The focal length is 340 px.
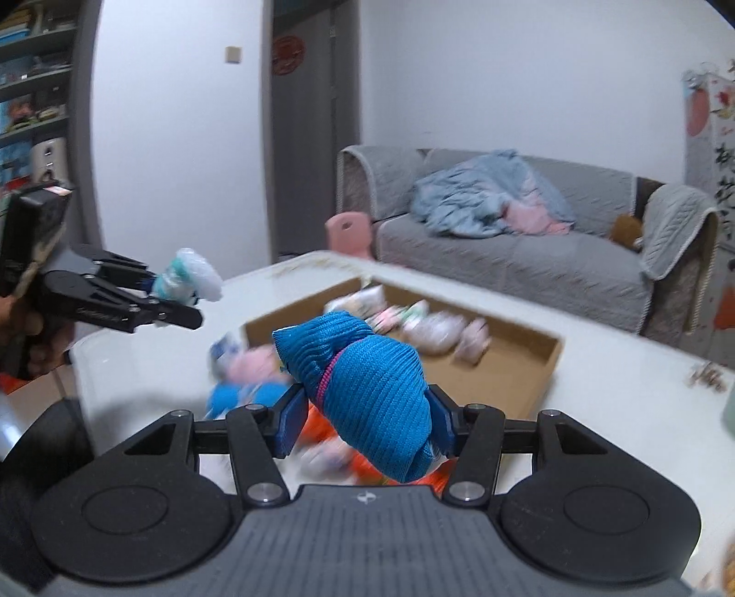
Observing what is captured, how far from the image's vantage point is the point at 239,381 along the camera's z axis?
311 mm

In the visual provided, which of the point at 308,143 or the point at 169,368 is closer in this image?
the point at 169,368

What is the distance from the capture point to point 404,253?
1.409 meters

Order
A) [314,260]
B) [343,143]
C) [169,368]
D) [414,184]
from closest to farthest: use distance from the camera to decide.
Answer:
[169,368] < [314,260] < [414,184] < [343,143]

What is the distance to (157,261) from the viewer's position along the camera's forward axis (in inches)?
48.99

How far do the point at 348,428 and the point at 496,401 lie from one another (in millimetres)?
255

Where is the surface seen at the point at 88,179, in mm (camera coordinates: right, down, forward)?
(-1092, -531, 938)

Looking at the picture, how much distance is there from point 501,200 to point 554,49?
99.2 centimetres

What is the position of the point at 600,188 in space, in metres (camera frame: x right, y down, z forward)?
(1.111, -0.590, 1.253)

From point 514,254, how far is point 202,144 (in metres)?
1.358

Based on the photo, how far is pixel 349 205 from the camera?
5.038 ft

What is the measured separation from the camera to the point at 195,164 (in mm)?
1248

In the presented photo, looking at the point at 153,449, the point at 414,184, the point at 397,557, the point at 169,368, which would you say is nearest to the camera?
the point at 397,557

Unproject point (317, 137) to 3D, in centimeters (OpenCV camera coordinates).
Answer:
(-31.6, -117.1, 205.6)

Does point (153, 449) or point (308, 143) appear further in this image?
point (308, 143)

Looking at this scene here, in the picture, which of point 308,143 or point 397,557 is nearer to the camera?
point 397,557

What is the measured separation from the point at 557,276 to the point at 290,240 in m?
1.918

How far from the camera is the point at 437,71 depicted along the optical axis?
159.2cm

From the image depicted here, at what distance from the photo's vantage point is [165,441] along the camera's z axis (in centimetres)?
8.0

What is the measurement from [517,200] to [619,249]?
506 millimetres

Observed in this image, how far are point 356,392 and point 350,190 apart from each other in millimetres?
1500

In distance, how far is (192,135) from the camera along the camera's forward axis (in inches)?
46.61

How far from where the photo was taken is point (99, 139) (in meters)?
0.866
